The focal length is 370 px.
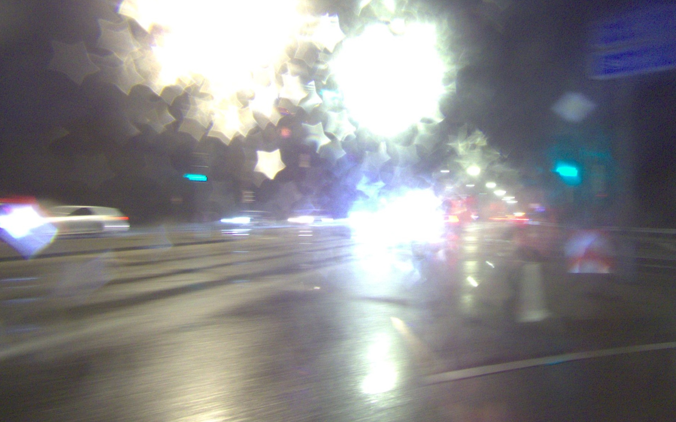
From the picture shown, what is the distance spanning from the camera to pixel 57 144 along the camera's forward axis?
36821mm

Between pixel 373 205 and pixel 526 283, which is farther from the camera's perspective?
pixel 373 205

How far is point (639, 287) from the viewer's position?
22.6 ft

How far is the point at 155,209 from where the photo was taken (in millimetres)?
38465

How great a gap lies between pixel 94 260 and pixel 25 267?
1.31m

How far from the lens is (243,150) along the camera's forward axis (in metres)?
54.0

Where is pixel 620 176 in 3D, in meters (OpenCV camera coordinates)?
(5.99, -0.69, 7.82)

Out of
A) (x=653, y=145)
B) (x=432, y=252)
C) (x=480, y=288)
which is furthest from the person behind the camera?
(x=432, y=252)

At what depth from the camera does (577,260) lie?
650cm

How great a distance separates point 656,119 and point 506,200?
129 feet

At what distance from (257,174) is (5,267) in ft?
144

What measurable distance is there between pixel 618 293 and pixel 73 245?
13.1 meters

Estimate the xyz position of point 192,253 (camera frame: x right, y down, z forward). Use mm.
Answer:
(-4180, 1179, 10797)

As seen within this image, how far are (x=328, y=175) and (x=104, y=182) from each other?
3854 cm

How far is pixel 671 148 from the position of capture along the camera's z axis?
25.7 ft

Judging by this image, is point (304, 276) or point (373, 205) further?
point (373, 205)

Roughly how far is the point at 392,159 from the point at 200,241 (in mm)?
24868

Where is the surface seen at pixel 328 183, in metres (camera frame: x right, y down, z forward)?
(-1.77, -4.89, 69.77)

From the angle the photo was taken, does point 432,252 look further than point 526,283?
Yes

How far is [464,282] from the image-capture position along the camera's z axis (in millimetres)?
7786

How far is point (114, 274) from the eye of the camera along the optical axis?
7.46m

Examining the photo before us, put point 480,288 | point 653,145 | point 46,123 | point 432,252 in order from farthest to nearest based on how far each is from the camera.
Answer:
point 46,123, point 432,252, point 653,145, point 480,288

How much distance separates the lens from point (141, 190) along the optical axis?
4037 cm
